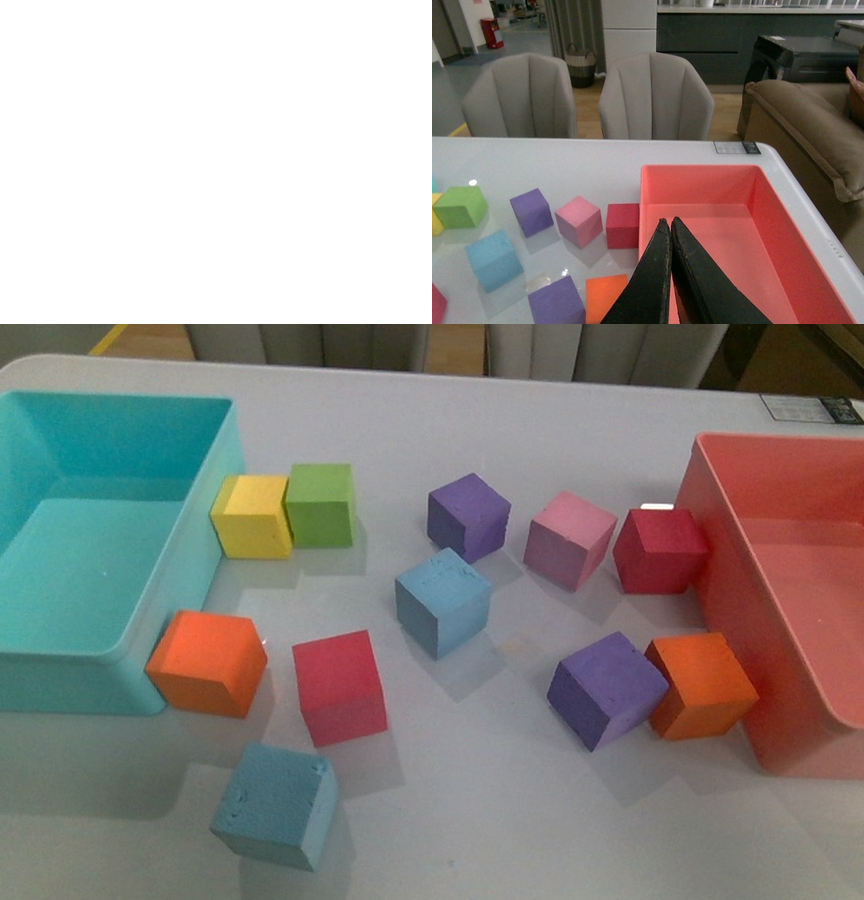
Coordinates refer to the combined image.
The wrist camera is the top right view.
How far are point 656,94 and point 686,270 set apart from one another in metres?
1.051

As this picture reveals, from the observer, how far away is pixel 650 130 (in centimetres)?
113.5

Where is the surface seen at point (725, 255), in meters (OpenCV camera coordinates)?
(0.146, 0.170, 0.504)

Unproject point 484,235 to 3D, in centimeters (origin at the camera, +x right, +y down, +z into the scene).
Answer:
(-32.8, 14.2, 53.3)

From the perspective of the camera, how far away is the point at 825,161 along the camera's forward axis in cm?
96.8

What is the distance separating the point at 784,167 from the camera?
30.34 inches

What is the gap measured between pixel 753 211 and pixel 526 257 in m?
0.467

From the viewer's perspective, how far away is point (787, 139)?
1270 mm

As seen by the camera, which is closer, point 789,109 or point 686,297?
point 686,297

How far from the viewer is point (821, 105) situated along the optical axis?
1.229 meters

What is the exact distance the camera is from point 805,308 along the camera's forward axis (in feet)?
1.280

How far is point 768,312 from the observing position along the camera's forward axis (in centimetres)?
41.5

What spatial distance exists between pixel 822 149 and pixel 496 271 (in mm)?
1093

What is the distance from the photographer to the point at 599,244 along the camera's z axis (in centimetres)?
52.1

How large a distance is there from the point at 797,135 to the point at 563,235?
1.055 meters

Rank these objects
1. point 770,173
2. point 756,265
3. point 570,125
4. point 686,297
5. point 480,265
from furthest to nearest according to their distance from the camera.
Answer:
point 570,125, point 770,173, point 756,265, point 480,265, point 686,297

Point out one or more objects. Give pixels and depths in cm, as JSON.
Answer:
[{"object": "salmon bin", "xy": [756, 203], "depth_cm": 56.5}]

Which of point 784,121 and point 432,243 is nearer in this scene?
point 432,243
